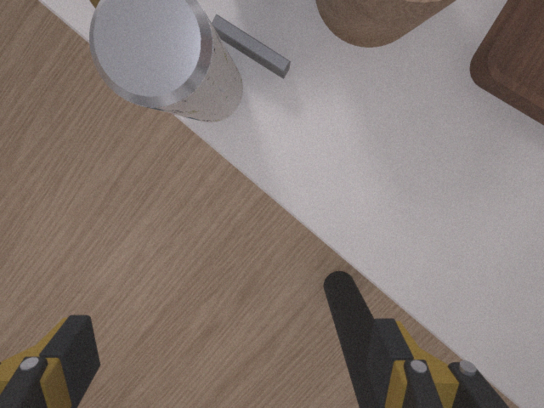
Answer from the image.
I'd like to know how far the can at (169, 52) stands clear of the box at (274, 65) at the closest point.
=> about 1 cm
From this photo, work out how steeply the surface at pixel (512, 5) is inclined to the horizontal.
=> about 89°
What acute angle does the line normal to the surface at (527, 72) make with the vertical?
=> about 0°
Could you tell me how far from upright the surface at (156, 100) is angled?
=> about 45°
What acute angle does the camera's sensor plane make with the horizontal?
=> about 10°
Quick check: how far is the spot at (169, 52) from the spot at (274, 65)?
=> about 12 cm
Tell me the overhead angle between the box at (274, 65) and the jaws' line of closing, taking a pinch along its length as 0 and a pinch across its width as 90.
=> about 30°
